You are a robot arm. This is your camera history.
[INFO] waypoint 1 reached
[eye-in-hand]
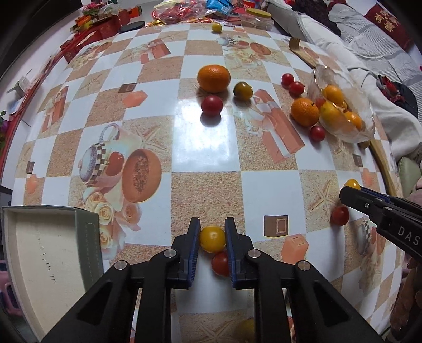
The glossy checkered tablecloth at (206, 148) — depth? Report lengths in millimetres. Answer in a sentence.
The estimated depth of the glossy checkered tablecloth at (206, 148) from the camera is 154 mm.
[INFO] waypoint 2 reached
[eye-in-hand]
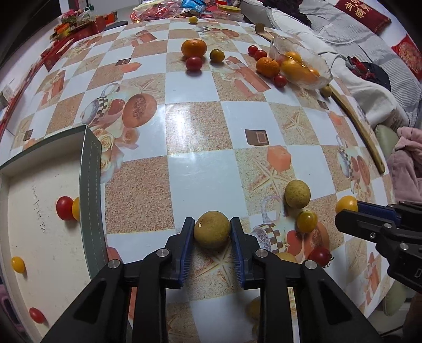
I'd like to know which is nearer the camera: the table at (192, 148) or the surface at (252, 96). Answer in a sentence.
Out of the table at (192, 148) and the surface at (252, 96), closest to the camera is the table at (192, 148).
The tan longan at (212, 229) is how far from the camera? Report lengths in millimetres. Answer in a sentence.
Measured from the camera, the tan longan at (212, 229) is 104 mm away.
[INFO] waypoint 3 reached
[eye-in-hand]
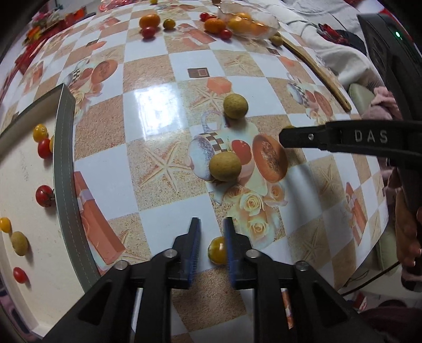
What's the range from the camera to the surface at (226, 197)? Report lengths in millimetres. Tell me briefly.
The depth at the surface at (226, 197) is 145 mm.
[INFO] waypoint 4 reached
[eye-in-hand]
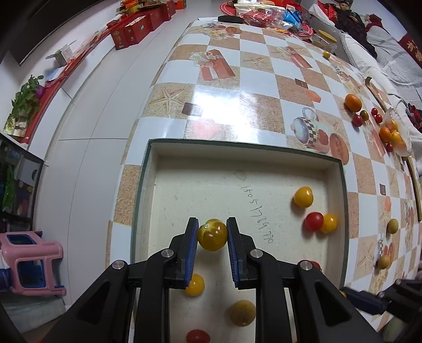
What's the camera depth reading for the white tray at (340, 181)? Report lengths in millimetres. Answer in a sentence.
The image puts the white tray at (340, 181) at a depth of 141 mm.
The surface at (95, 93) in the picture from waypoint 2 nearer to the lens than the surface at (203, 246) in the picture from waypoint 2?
no
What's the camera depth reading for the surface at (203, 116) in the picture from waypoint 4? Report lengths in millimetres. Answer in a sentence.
The surface at (203, 116) in the picture from waypoint 4 appears at a camera distance of 190 mm.
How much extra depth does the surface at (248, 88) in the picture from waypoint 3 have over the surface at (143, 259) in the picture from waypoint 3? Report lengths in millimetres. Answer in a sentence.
Subtracting the depth of the surface at (143, 259) in the picture from waypoint 3 from that of the surface at (248, 88) in the picture from waypoint 3 gives 58 mm.
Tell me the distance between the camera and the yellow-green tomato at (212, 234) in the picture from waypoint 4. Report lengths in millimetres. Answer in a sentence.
Seen from the camera, the yellow-green tomato at (212, 234) in the picture from waypoint 4 lies at a depth of 108 mm.
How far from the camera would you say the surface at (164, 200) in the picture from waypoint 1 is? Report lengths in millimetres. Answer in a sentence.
The camera is separated from the surface at (164, 200) in the picture from waypoint 1 by 137 mm.
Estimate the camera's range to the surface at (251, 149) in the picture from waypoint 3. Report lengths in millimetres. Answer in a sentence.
The depth of the surface at (251, 149) in the picture from waypoint 3 is 160 mm.
